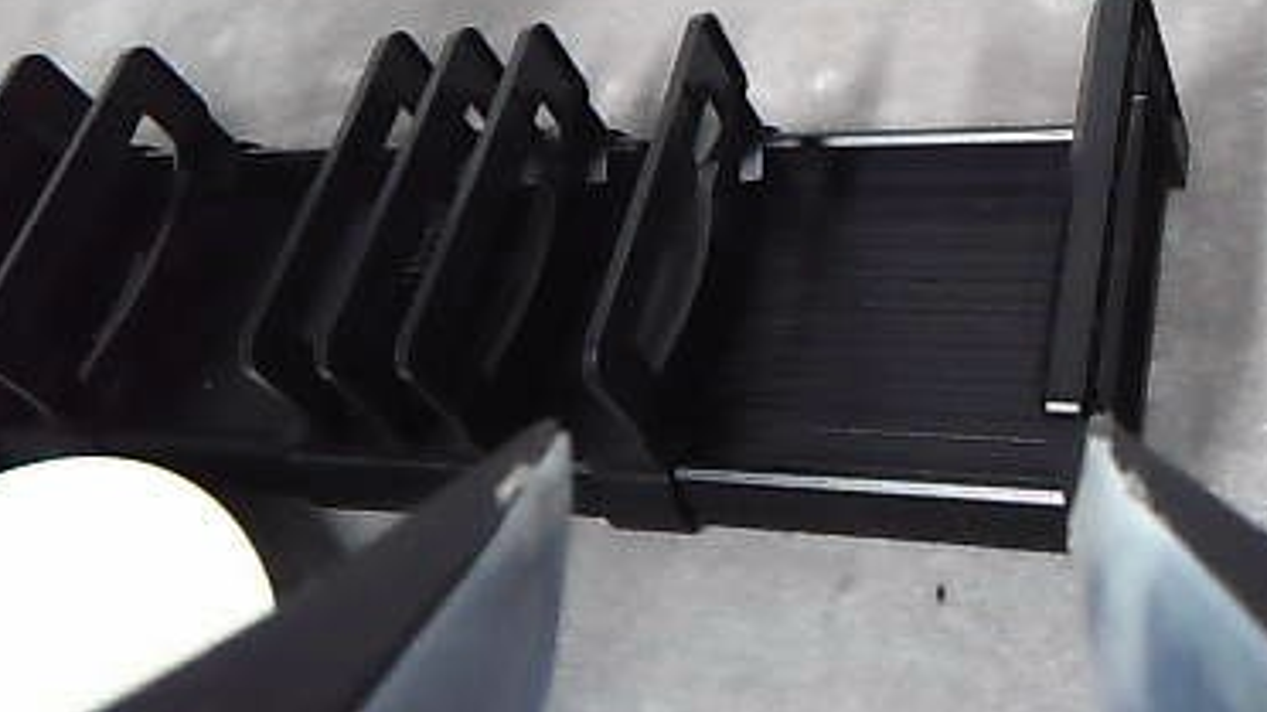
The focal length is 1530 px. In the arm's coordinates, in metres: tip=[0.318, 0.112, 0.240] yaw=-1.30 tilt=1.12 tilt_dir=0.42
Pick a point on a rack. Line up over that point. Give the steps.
Rack: at (529, 274)
Going straight down, the gripper lands: below the picture
Offset right in the picture ~ -0.138 m
Offset up in the picture ~ 0.183 m
Picture right, in the arm's axes = (cos(yaw), sin(yaw)) = (cos(-1.30), sin(-1.30)) = (0.267, -0.964)
Picture up, in the arm's axes = (-sin(yaw), cos(yaw)) = (0.964, 0.267)
Move = offset right * picture right + offset up * picture up = -0.138 * (0.267, -0.964) + 0.183 * (0.964, 0.267) = (0.140, 0.182) m
New position = tip + move = (0.318, 0.112) + (0.140, 0.182) = (0.458, 0.294) m
Distance to move = sqrt(0.140**2 + 0.182**2) = 0.230 m
Lined up to begin with (within 0.02 m)? 0.230 >= 0.02, so no
